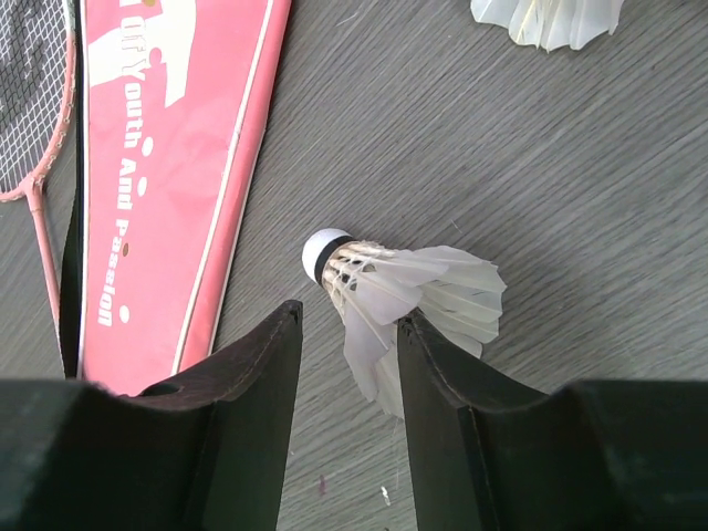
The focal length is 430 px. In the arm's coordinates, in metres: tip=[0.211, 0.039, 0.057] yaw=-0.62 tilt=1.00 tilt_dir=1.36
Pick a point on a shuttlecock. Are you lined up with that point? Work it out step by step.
Shuttlecock: pixel (374, 284)
Spot straight below the gripper: (353, 316)
Gap right in the picture ≈ 0.007 m
Gap up in the picture ≈ 0.011 m
Picture right, in the arm's axes = (cos(yaw), sin(yaw)) = (cos(-0.62), sin(-0.62)) = (0.814, -0.581)
Picture up, in the arm's axes = (-sin(yaw), cos(yaw)) = (0.581, 0.814)
Move = gap right · picture right + gap up · picture up = 0.007 · (0.814, -0.581) + 0.011 · (0.581, 0.814) = (0.012, 0.005) m
New position = tip + move = (0.211, 0.039) + (0.012, 0.005) = (0.223, 0.044) m
Length of the move = √(0.012² + 0.005²) = 0.013 m
Lined up (within 0.02 m)? 0.013 < 0.02, so yes
